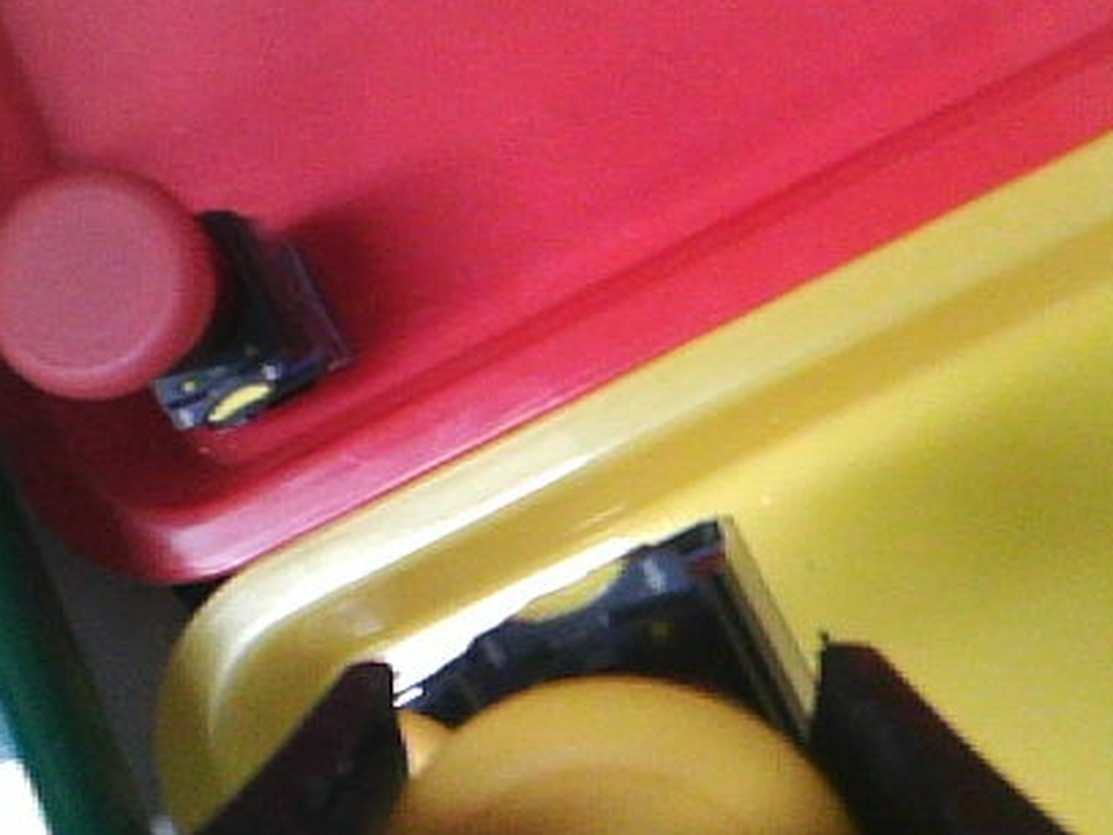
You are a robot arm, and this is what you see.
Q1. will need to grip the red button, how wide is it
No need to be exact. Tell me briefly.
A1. 4 centimeters, roughly.

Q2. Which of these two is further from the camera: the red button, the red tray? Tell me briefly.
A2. The red tray.

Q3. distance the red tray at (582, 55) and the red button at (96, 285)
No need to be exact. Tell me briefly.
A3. ~11 centimeters

